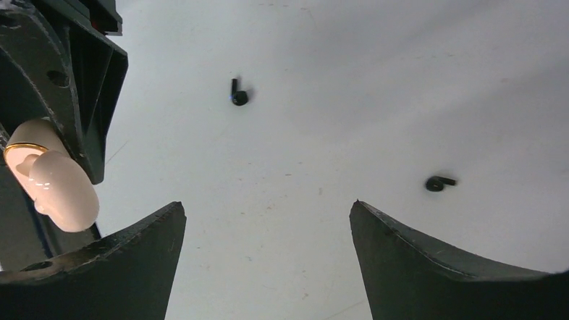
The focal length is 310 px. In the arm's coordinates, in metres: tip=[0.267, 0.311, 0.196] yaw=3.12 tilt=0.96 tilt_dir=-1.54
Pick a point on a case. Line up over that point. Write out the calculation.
Case: pixel (60, 191)
Going straight down, the gripper lands at: (281, 200)
Gap right in the image ≈ -0.095 m
Gap up in the image ≈ 0.008 m
Image right, in the arm's axes = (cos(yaw), sin(yaw)) = (cos(3.12), sin(3.12)) = (-1.000, 0.022)
Image up, in the arm's axes = (-sin(yaw), cos(yaw)) = (-0.022, -1.000)
Move = gap right × image right + gap up × image up = -0.095 × (-1.000, 0.022) + 0.008 × (-0.022, -1.000) = (0.095, -0.010) m
New position = tip + move = (0.267, 0.311) + (0.095, -0.010) = (0.362, 0.301) m
Distance to move = √(0.095² + (-0.010)²) = 0.096 m
Lined up before moving (within 0.02 m)? 0.096 ≥ 0.02, so no
